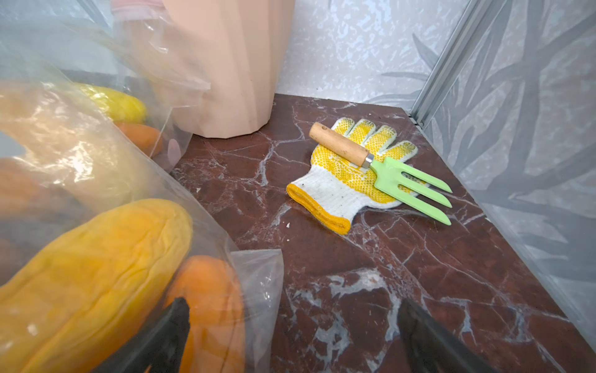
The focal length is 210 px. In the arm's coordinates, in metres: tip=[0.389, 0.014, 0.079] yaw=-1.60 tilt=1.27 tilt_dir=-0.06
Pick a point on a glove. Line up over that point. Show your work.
Glove: at (338, 190)
Where the gripper would land: (279, 344)
Error right in the picture: about 0.057 m
Error up in the picture: about 0.133 m
Picture right, in the arm's axes = (cos(yaw), sin(yaw)) = (cos(-1.60), sin(-1.60)) = (-0.029, -1.000)
Picture up, in the arm's axes = (-sin(yaw), cos(yaw)) = (1.000, -0.029)
Move = error right * picture right + error up * picture up = 0.057 * (-0.029, -1.000) + 0.133 * (1.000, -0.029) = (0.131, -0.061) m
Goal = tip + move = (0.389, 0.014) + (0.131, -0.061) = (0.520, -0.047) m
Length of the move = sqrt(0.131^2 + (-0.061)^2) = 0.145 m
Lined up before the move (within 0.02 m)? 0.145 >= 0.02, so no
